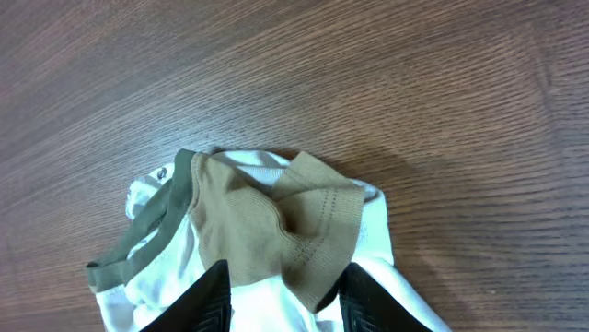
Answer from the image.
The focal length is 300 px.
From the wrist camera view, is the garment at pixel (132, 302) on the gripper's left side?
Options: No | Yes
Yes
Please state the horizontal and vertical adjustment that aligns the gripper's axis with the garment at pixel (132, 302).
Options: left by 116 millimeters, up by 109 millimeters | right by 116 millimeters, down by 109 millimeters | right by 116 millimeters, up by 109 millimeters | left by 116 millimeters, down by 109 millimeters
left by 116 millimeters, down by 109 millimeters
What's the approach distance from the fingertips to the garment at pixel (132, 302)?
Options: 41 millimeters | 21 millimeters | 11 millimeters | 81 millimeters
81 millimeters
